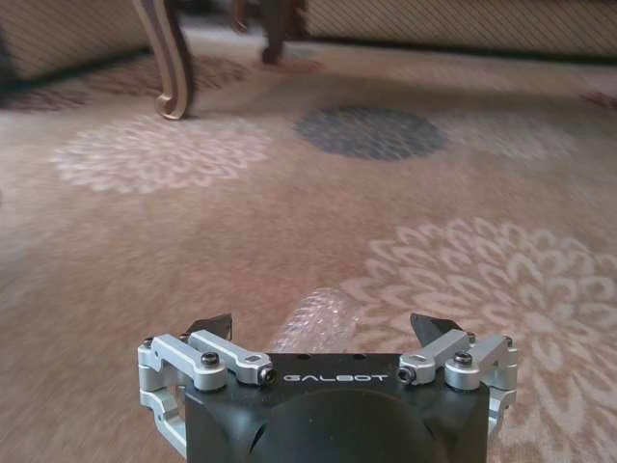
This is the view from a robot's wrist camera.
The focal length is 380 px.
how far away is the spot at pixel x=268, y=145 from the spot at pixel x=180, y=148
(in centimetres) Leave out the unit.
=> 19.1
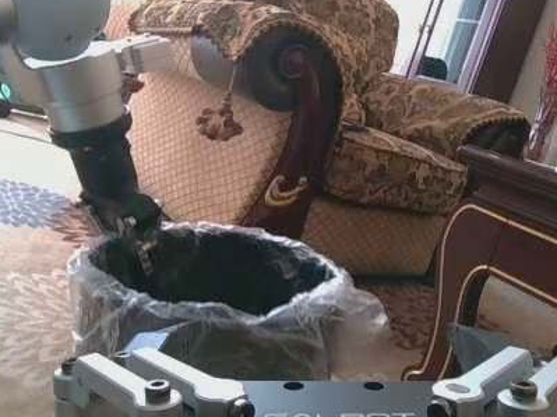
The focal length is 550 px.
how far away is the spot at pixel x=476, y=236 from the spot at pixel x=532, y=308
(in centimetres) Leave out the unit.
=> 118.6
